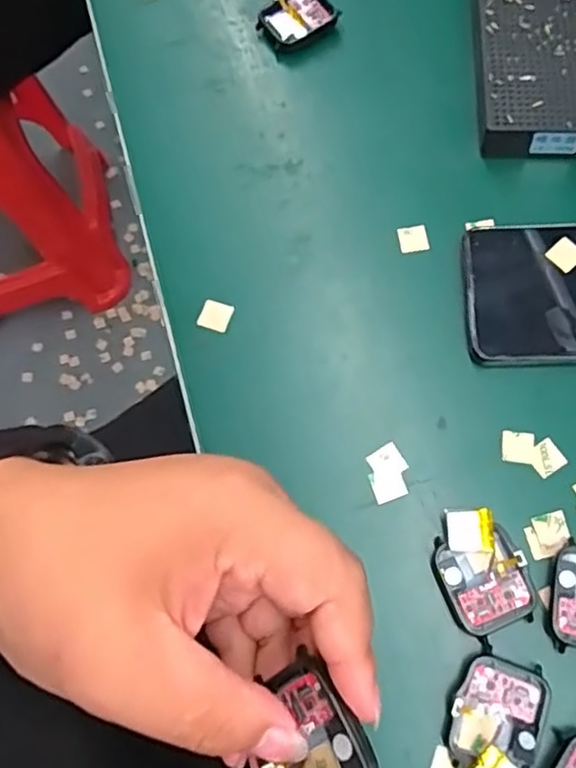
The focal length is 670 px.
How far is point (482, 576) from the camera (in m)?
0.295
